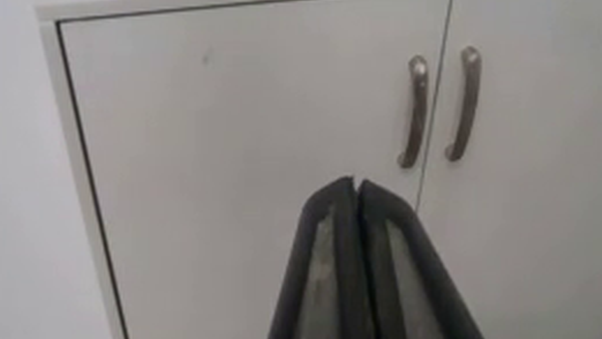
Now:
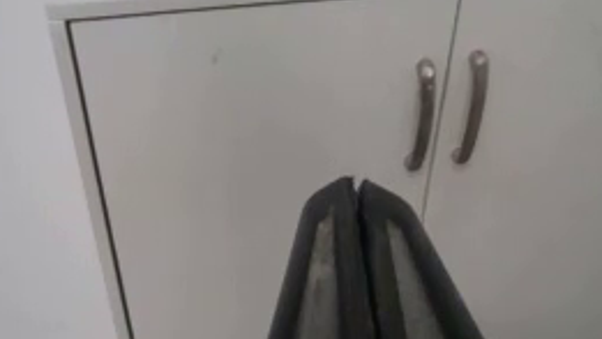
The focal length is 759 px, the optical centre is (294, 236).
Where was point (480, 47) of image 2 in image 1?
[473, 43]
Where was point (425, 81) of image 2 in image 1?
[418, 79]
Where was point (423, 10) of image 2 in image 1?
[415, 7]
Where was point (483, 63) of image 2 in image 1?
[475, 60]
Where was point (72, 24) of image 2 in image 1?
[63, 24]
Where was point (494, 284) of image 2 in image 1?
[490, 281]
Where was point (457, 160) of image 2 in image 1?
[451, 157]
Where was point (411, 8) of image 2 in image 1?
[403, 5]
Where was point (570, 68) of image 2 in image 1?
[564, 64]
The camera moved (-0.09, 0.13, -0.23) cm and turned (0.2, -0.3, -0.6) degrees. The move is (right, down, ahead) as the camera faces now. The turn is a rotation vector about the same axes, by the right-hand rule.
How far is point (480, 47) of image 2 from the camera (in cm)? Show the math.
Same point in image 1: (473, 43)
Lens distortion: small
Without the rotation = (473, 43) rotated by (-0.2, 0.3, 0.6) degrees = (479, 47)
Shift in x = 479 − 480 = -1 px, too small to triangulate
Depth ≈ 55.1 cm
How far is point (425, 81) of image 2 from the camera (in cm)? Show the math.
Same point in image 1: (418, 79)
Lens distortion: small
Without the rotation = (418, 79) rotated by (-0.2, 0.3, 0.6) degrees = (424, 83)
Shift in y = 83 − 81 = 2 px, too small to triangulate
Depth ≈ 54.5 cm
